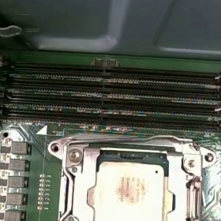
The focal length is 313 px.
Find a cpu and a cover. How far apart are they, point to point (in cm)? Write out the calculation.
Cpu: pixel (129, 193), depth ≈ 18.2 cm
Cover: pixel (190, 189), depth ≈ 18.3 cm
Difference across the image ≈ 3.7 cm
Depth difference = 18.3 - 18.2 = 0.1 cm
Straight-line distance = √(difference across the image² + depth difference²) = √(3.7² + 0.1²) = 3.7 cm
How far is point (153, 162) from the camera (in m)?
0.186
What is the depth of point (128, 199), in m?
0.181
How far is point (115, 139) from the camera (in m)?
0.189
